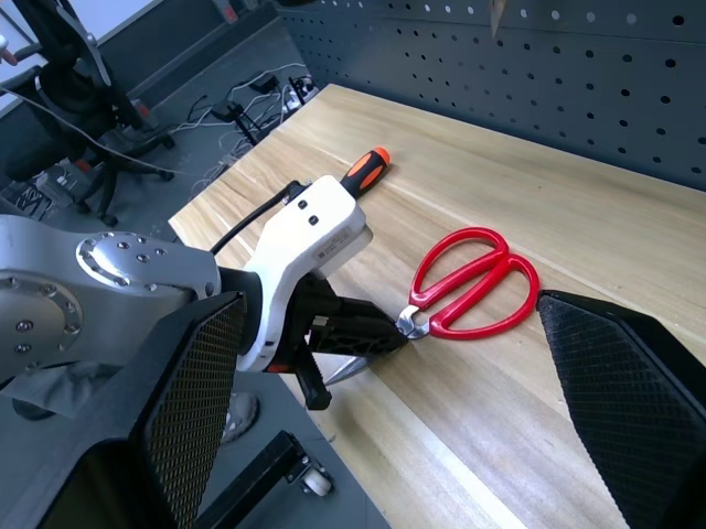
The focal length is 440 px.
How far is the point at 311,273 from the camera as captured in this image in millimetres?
232

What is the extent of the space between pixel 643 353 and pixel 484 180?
321 millimetres

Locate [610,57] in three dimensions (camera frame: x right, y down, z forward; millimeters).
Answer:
(160, -125, 261)

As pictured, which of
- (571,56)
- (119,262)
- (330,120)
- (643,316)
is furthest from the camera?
(330,120)

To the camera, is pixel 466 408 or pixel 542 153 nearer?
pixel 466 408

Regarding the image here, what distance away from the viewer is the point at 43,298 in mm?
165

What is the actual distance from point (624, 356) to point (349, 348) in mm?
215

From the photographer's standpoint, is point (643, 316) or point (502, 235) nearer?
point (643, 316)

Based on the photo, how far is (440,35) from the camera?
365mm

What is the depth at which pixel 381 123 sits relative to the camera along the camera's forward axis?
1.612ft

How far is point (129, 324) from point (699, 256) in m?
0.314

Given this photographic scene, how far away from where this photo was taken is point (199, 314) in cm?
8.3

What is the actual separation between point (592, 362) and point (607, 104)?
0.272 metres

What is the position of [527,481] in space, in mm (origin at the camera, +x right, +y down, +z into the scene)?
(94, 113, 224)

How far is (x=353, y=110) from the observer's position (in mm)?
536

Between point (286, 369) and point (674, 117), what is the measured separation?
0.278 meters

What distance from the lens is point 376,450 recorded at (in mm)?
266

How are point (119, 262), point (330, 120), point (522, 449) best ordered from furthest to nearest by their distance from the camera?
point (330, 120) → point (522, 449) → point (119, 262)

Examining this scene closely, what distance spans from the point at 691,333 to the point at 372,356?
0.183 metres

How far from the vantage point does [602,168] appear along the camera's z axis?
1.058 feet

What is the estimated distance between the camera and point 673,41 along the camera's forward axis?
0.228 metres

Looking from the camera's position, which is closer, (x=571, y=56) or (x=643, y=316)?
(x=643, y=316)

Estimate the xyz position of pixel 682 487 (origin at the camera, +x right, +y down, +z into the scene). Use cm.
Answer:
(4.8, 3.2, 6.2)
